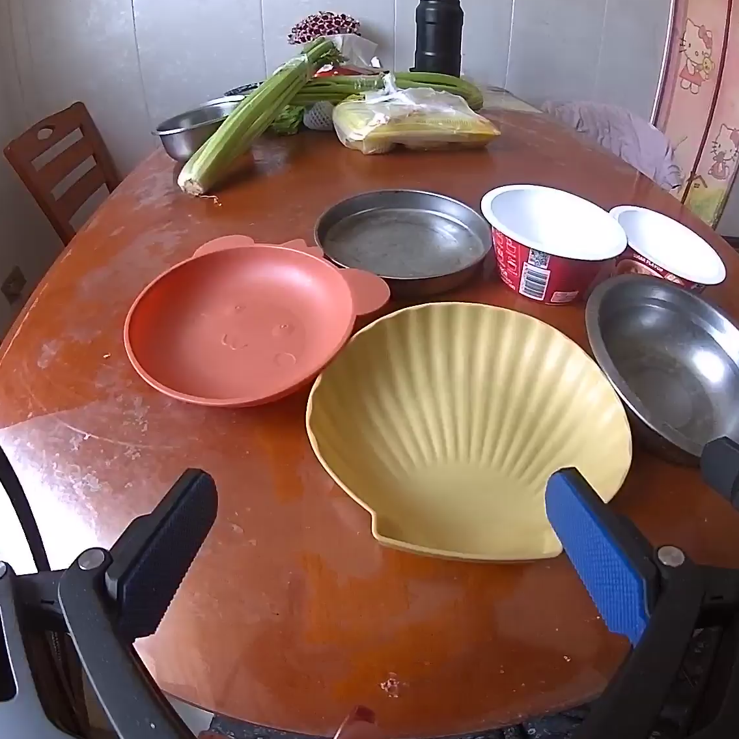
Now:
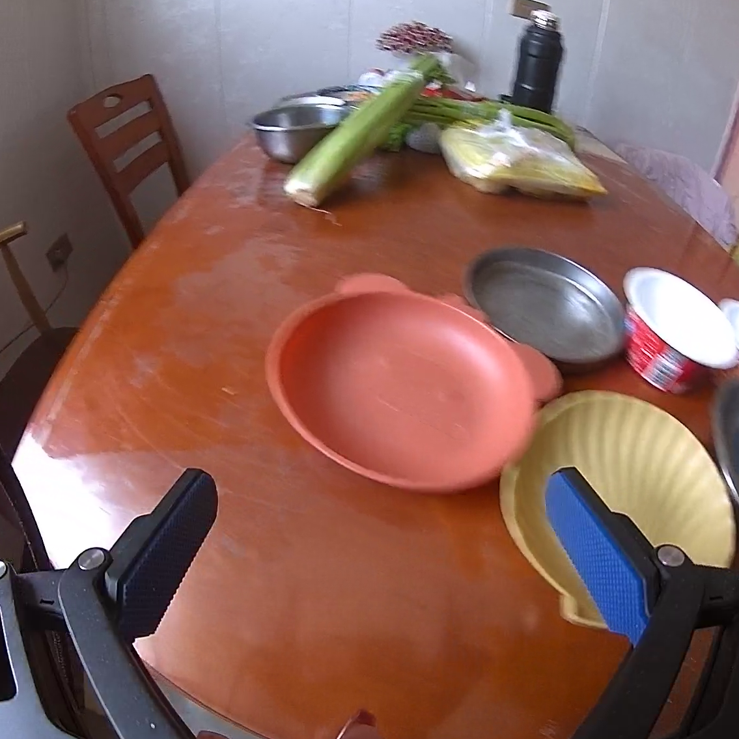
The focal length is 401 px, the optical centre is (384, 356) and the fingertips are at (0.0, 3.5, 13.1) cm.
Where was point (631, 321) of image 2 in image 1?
[492, 234]
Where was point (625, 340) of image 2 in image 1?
[493, 256]
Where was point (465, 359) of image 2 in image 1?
[299, 293]
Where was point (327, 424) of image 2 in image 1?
[170, 369]
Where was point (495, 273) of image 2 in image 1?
[358, 220]
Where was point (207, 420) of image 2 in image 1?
[87, 383]
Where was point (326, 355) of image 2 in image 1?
[176, 314]
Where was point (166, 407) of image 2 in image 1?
[60, 379]
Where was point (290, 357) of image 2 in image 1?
[143, 318]
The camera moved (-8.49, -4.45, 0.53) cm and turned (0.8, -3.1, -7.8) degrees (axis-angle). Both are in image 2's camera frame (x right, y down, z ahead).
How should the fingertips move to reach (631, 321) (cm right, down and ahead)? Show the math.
Same point in image 1: (492, 234)
Lens distortion: too large to triangulate
Depth: about 26.2 cm
Right of the camera: about 18.8 cm
Down from the camera: about -2.7 cm
Offset = (right, down, depth) - fingertips = (18.8, -2.7, 26.2) - (0.0, 3.5, 13.1) = (18.8, -6.2, 13.1) cm
Between the fingers? no
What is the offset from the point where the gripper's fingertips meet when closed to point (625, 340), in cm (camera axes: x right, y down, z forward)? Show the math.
Same point in image 1: (493, 256)
Lens distortion: too large to triangulate
Depth: about 27.0 cm
Right of the camera: about 18.6 cm
Down from the camera: about -1.3 cm
Offset = (right, down, depth) - fingertips = (18.6, -1.3, 27.0) - (0.0, 3.5, 13.1) = (18.6, -4.8, 13.9) cm
Between the fingers? no
